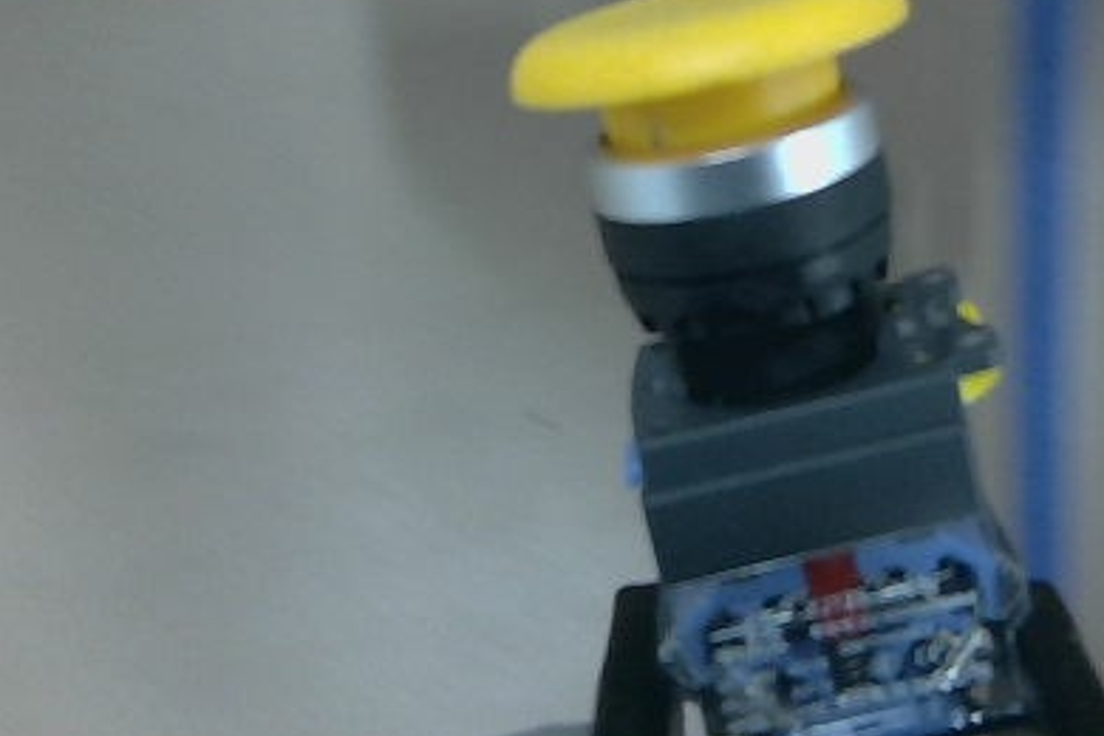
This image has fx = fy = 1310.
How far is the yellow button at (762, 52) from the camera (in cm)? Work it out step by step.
Physical span ≈ 4.2 cm
Opposite edges: (526, 107), (901, 20)
Span in pixels = √((901 − 526)² + (107 − 20)²) = 385 px
Distance from the camera = focal length × physical span / span in pixels = 1310 × 4.2 / 385 = 14.3 cm
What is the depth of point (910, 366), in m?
0.130
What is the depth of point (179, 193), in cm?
23.1
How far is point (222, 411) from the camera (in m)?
0.245
